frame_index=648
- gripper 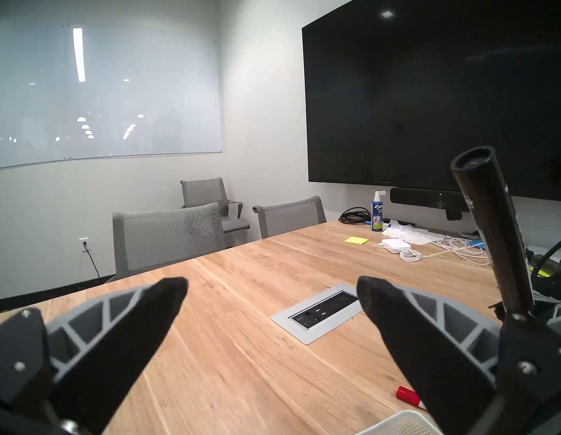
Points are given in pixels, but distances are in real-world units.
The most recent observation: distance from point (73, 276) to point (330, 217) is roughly 2.26 m
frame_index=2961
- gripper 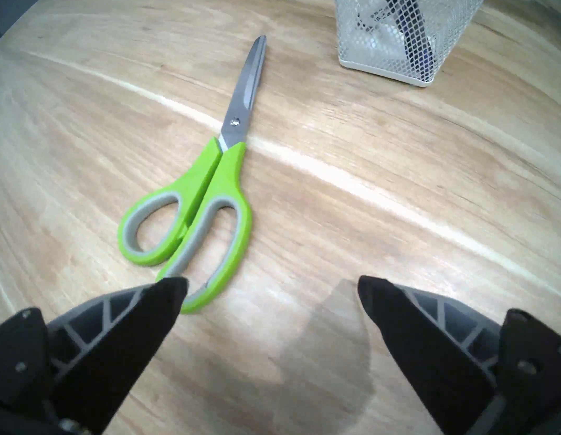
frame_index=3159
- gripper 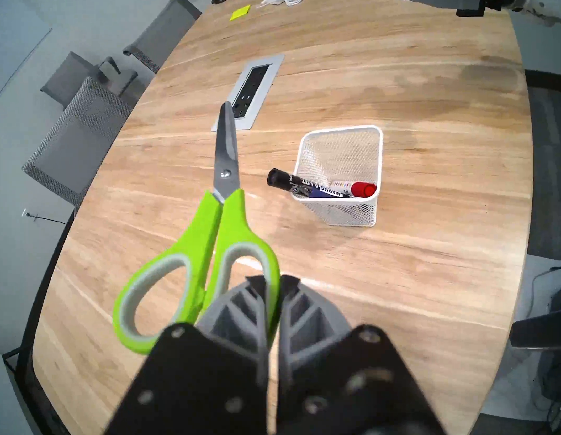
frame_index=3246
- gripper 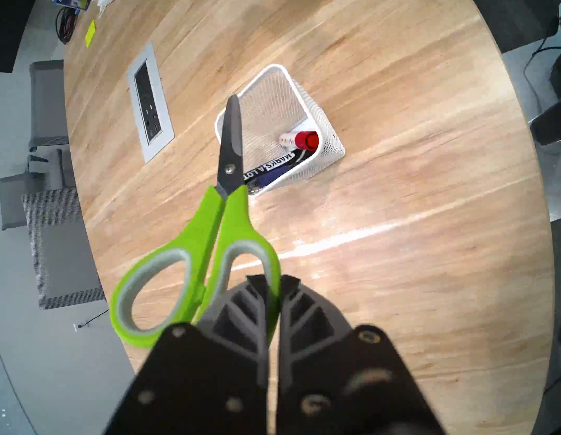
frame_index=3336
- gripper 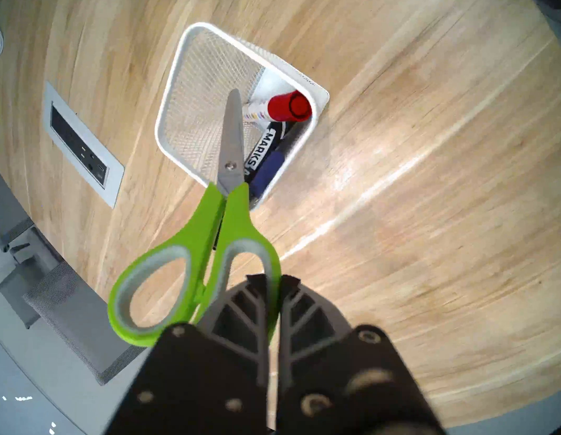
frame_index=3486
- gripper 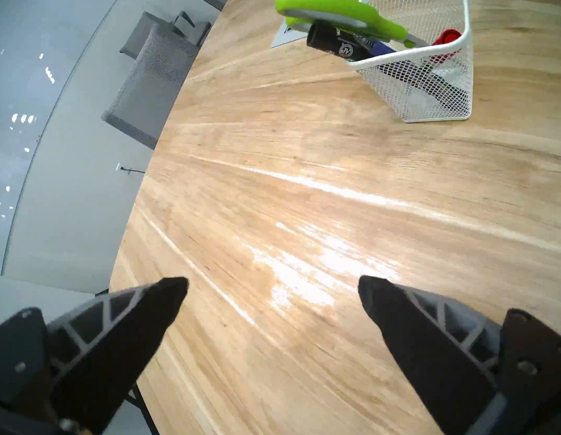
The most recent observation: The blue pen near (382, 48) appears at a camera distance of 0.17 m.
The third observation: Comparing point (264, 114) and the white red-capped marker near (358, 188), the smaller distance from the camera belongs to the white red-capped marker near (358, 188).
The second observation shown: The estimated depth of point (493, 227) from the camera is 0.13 m.
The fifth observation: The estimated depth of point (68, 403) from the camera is 1.52 m.
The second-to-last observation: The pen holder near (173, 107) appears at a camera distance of 0.17 m.
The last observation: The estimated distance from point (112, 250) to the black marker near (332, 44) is 2.83 m.
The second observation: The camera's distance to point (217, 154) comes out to 0.15 m.
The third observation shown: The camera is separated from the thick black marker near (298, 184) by 0.27 m.
